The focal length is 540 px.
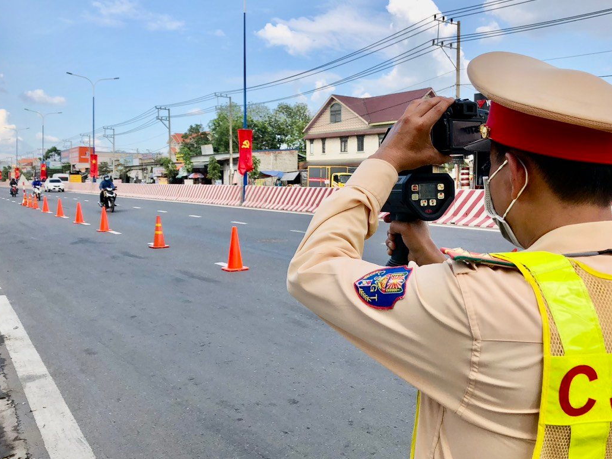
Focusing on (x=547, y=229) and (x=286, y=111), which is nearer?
(x=547, y=229)

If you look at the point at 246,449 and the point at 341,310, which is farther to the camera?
the point at 246,449

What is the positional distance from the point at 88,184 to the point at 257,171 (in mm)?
17973

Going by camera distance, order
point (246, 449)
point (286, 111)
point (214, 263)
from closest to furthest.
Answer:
point (246, 449), point (214, 263), point (286, 111)

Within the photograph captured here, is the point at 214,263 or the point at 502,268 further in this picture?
the point at 214,263

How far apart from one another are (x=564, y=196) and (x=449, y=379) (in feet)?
1.38

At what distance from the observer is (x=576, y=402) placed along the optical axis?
35.8 inches

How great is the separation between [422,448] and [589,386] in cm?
38

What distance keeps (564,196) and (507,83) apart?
25 cm

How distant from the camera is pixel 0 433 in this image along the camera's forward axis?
3.38m

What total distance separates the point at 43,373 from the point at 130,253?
602 centimetres

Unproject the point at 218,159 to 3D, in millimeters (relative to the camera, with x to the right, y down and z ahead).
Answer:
(-8643, -6976, 53608)

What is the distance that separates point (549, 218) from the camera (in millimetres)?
1057

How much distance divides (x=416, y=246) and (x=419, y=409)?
0.46 m

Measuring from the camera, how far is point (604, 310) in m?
0.91

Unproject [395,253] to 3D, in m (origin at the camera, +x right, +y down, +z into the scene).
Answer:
(0.26, 0.07, 1.54)

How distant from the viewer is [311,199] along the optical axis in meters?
20.0

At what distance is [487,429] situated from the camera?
975 mm

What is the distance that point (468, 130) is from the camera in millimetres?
1178

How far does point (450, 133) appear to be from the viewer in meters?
1.18

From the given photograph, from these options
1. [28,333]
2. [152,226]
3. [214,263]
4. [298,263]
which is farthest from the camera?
[152,226]

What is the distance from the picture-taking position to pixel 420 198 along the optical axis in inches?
52.5

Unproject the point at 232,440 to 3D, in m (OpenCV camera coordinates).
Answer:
(-0.41, 1.20, 3.15)
